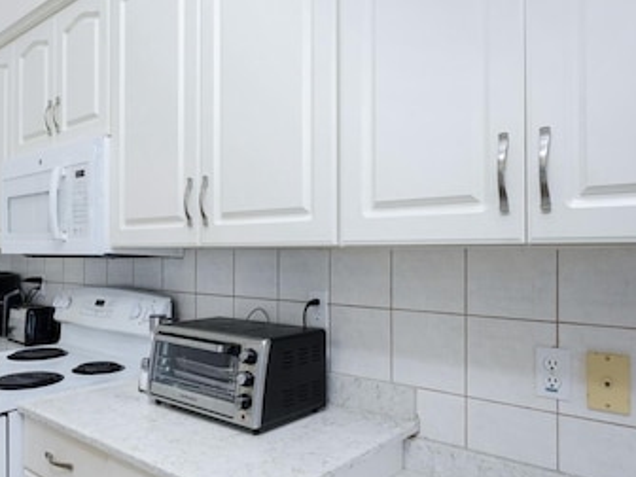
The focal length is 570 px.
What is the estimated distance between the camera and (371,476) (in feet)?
4.25

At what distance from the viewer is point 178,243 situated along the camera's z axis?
155 centimetres

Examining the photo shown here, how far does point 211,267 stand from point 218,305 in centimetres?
14

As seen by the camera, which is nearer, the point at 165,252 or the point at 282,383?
the point at 282,383

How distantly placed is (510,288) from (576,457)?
37 cm

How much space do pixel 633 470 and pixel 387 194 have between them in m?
0.73

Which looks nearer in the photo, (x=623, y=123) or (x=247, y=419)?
(x=623, y=123)

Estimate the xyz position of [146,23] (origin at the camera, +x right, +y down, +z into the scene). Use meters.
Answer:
(-0.51, -0.63, 1.65)

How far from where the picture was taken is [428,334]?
143 cm

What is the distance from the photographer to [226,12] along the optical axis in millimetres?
1428

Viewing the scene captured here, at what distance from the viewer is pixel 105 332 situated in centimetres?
215

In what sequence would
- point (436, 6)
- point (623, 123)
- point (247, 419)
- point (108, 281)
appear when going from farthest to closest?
point (108, 281), point (247, 419), point (436, 6), point (623, 123)

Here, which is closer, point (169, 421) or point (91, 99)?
point (169, 421)

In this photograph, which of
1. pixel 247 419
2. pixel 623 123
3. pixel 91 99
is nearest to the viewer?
pixel 623 123

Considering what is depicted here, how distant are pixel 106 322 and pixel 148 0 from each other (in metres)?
1.16

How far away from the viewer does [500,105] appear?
3.31 ft

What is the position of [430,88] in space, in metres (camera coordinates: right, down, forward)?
(0.20, -0.27, 1.09)

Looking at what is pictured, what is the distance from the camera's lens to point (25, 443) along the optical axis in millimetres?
1481

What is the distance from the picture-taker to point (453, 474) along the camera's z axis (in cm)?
136

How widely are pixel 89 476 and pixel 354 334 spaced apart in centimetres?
77

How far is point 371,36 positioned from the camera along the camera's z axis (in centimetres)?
117

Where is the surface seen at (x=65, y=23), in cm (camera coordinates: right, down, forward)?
(-91, -76, 197)

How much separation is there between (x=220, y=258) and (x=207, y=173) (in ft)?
1.62
